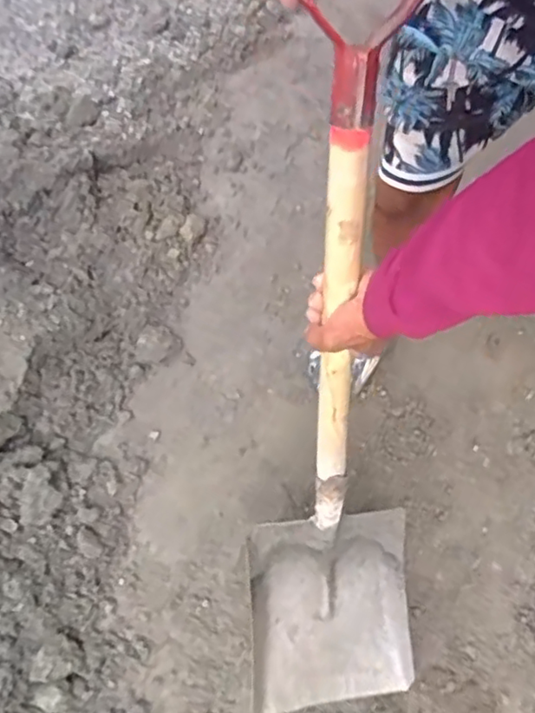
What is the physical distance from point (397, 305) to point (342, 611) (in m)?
0.629

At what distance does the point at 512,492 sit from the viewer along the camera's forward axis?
1.068m

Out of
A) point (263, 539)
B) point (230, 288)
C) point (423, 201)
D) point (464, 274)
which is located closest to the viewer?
point (464, 274)

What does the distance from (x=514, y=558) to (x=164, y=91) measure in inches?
45.97

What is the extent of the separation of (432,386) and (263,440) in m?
0.324

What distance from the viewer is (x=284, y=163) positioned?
1261 millimetres

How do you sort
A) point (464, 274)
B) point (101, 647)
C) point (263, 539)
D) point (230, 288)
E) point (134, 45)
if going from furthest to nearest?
point (134, 45) > point (230, 288) > point (101, 647) > point (263, 539) > point (464, 274)

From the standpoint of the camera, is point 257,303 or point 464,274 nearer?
point 464,274

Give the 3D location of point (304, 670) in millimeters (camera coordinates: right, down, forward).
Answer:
(61, 458, 959)

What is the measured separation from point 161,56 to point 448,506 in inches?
44.54

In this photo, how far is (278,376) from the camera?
1133 mm

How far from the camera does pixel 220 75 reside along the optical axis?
4.399ft

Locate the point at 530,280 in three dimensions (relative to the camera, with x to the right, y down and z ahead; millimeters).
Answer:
(168, -49, 368)

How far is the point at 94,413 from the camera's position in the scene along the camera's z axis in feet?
3.674

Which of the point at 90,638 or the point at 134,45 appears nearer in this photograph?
the point at 90,638

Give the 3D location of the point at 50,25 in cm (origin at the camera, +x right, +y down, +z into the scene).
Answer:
(-50.6, -77.8, 137.4)

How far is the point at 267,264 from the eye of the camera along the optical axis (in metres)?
1.180

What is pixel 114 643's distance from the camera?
105.9cm

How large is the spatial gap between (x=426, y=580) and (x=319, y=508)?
0.360 meters

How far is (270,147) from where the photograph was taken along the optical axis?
1280 mm

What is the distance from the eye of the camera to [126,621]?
1077 millimetres

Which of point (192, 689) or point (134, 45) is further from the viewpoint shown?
point (134, 45)

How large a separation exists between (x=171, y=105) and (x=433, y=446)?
906 millimetres
